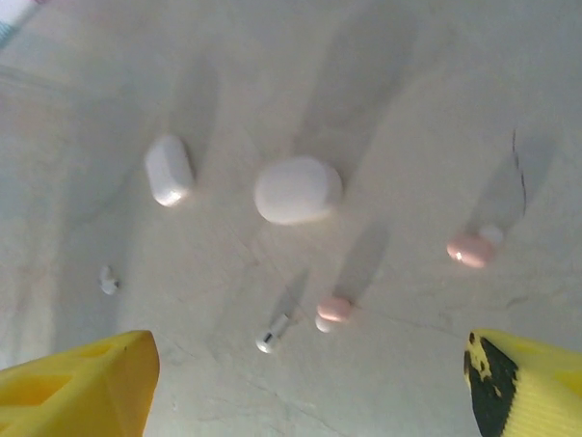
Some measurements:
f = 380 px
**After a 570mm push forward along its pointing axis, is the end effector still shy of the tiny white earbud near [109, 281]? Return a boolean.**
False

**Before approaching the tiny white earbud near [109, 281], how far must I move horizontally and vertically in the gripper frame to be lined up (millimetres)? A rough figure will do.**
Left by 205mm, down by 170mm

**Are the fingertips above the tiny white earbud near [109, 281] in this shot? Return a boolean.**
False

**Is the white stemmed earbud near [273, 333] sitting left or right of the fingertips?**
Left

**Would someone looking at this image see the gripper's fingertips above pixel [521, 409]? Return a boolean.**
True

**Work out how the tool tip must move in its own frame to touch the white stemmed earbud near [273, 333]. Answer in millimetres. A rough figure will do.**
Left by 24mm, down by 123mm, forward by 130mm

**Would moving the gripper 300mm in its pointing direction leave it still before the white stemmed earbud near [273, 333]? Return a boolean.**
False

